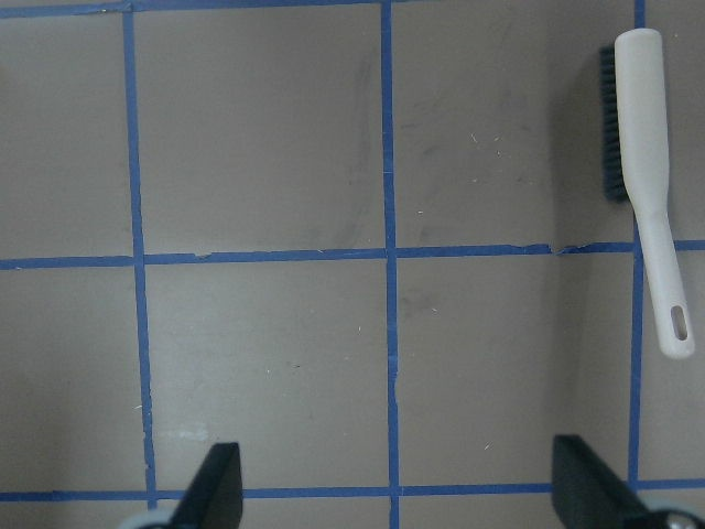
**Question:** Tell me the distance between the camera and point (224, 29). (Unit: millimetres) A rough figure will do. Format: JSON
**Answer:** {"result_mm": 475}

**Question:** Tell me the distance between the camera and point (552, 284). (Unit: millimetres) A rough figure will do. Format: JSON
**Answer:** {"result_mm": 492}

**Question:** Tell me the distance between the camera and point (181, 288). (Unit: millimetres) A rough figure will do. Format: JSON
**Answer:** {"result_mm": 497}

**Question:** Tell me the distance between the camera and point (518, 344). (Unit: millimetres) A rough figure will do. Format: JSON
**Answer:** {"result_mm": 497}

**Question:** Tell me the distance between the camera and point (664, 483). (Unit: millimetres) A rough figure will do. Format: JSON
**Answer:** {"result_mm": 507}

